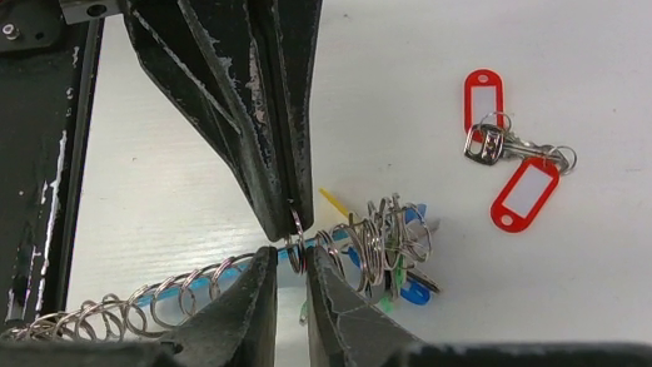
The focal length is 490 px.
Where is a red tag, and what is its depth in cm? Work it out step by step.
Position in the image: (482, 84)
Edges: (464, 100), (502, 100)
Size in pixels = 502 - 464 = 38 px
True size ~ 2.2 cm
Depth = focal length * true size / size in pixels = 490 * 2.2 / 38 = 28.4 cm
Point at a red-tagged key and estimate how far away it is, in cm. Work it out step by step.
Position in the image: (529, 188)
Edges: (508, 183), (541, 206)
Size in pixels = sqrt((541 - 508)**2 + (206 - 183)**2) = 40 px
True size ~ 2.1 cm
Depth = focal length * true size / size in pixels = 490 * 2.1 / 40 = 25.7 cm
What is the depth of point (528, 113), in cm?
28.8
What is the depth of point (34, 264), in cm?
28.6
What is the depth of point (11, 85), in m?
0.34
